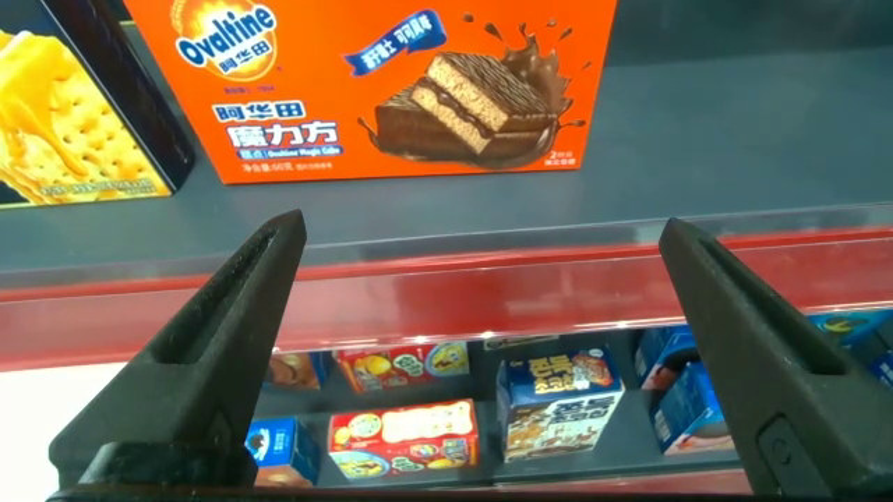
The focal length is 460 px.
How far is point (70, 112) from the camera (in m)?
0.178
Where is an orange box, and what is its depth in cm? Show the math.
Location: (405, 84)
Edges: (173, 92), (596, 92)
Size in the image = 596 - 173 = 423 px
Actual size ≈ 16.6 cm
Depth = focal length · actual size / size in the image = 460 · 16.6 / 423 = 18.1 cm
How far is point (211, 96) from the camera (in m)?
0.180
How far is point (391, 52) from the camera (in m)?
0.167
